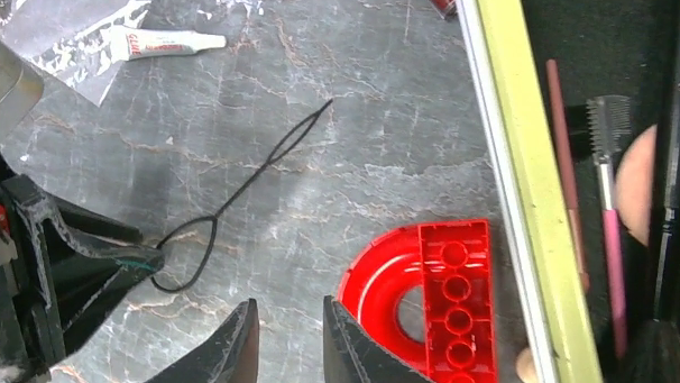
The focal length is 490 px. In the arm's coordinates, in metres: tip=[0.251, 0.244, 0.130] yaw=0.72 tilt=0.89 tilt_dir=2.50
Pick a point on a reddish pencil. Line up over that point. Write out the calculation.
Reddish pencil: at (560, 126)
Spot straight below the gripper: (345, 282)
Error right in the picture: about 0.100 m
Error up in the picture: about 0.073 m
Picture right, in the arm's axes = (cos(yaw), sin(yaw)) = (cos(0.72), sin(0.72)) = (0.752, 0.659)
Picture up, in the arm's axes = (-sin(yaw), cos(yaw)) = (-0.659, 0.752)
Move = error right * picture right + error up * picture up = 0.100 * (0.752, 0.659) + 0.073 * (-0.659, 0.752) = (0.027, 0.121) m
New position = tip + move = (0.251, 0.244) + (0.027, 0.121) = (0.278, 0.365) m
Length of the move = sqrt(0.027^2 + 0.121^2) = 0.124 m
Already lined up (within 0.02 m)? 0.124 >= 0.02, so no
